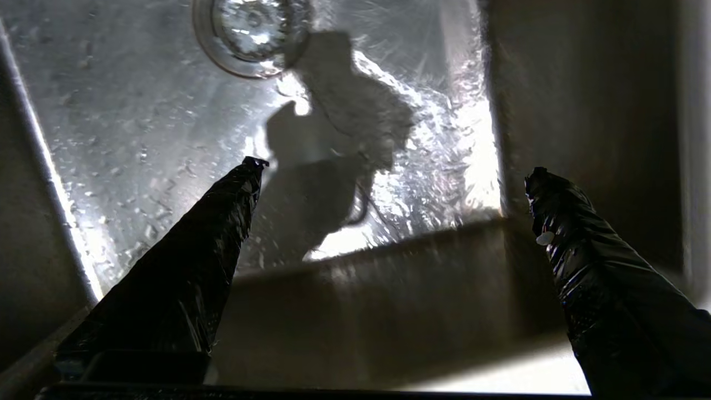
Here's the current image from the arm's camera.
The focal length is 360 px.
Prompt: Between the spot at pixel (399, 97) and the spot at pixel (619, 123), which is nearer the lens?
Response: spot at pixel (619, 123)

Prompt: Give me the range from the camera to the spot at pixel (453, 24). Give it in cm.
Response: 36.9

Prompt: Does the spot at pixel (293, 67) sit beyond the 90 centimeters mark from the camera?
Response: No.

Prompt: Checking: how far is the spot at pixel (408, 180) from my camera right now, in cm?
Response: 39.4

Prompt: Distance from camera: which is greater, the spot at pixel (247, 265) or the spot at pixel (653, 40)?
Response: spot at pixel (247, 265)

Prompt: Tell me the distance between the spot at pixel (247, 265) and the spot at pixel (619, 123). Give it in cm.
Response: 35.6

